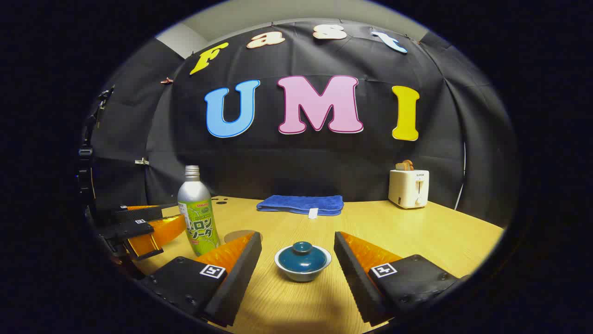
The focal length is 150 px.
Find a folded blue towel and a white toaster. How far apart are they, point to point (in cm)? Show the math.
Folded blue towel: at (301, 204), depth: about 62.5 cm
White toaster: at (408, 188), depth: about 44.4 cm
Offset in the image plane: about 41.4 cm
Depth offset = 62.5 - 44.4 = 18.1 cm
Total distance = sqrt(offset in the image plane^2 + depth offset^2) = sqrt(41.4^2 + 18.1^2) = 45.2 cm
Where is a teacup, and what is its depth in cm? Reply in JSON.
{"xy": [302, 262], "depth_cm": 15.5}
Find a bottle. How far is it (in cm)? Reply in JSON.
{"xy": [198, 213], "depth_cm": 17.5}
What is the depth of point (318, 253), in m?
0.169
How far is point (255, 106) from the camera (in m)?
0.627
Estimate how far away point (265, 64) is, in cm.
56.5
